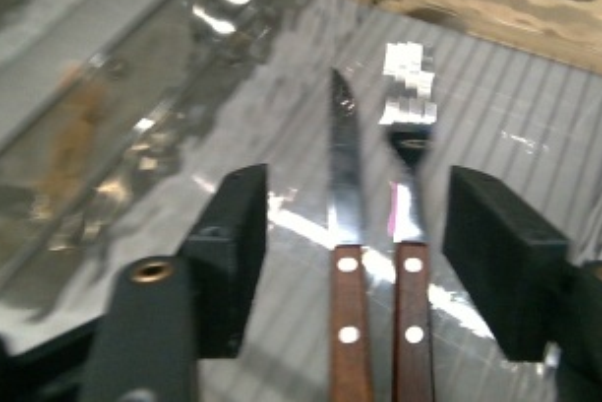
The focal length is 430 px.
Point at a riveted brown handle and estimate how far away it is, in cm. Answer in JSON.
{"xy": [345, 314], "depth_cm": 16.3}
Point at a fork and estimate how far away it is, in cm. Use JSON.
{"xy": [408, 119], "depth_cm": 21.6}
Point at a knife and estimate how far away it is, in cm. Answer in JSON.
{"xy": [345, 229], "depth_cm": 19.0}
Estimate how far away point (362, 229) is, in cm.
19.0
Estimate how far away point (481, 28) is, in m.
0.24
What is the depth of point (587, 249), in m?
0.17
